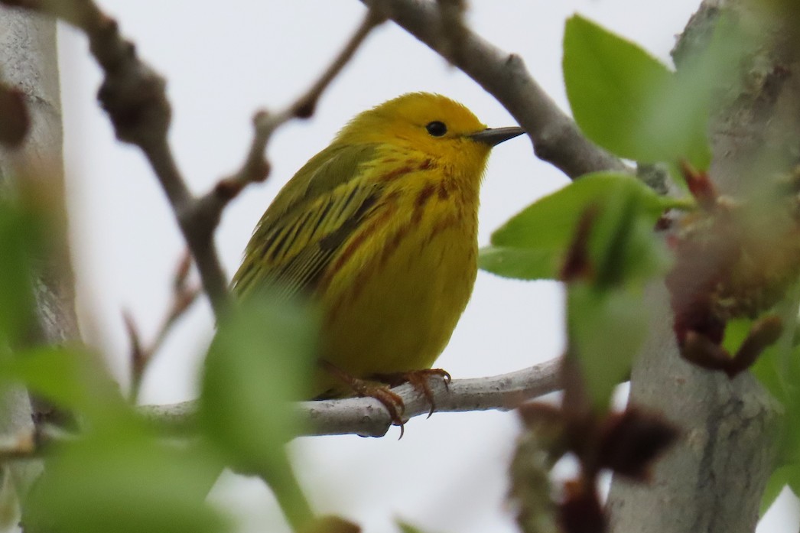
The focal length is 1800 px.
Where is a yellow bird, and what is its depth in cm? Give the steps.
Position in the image: (379, 238)
Opposite edges: (324, 392), (431, 95)
Size in pixels = √((431 − 324)² + (392 − 95)²) = 316 px
Actual size ≈ 6.9 cm
Distance = focal length × actual size / size in pixels = 1800 × 6.9 / 316 = 39.3 cm
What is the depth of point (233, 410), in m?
0.166
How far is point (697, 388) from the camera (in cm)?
23.9
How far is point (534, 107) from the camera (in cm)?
30.9
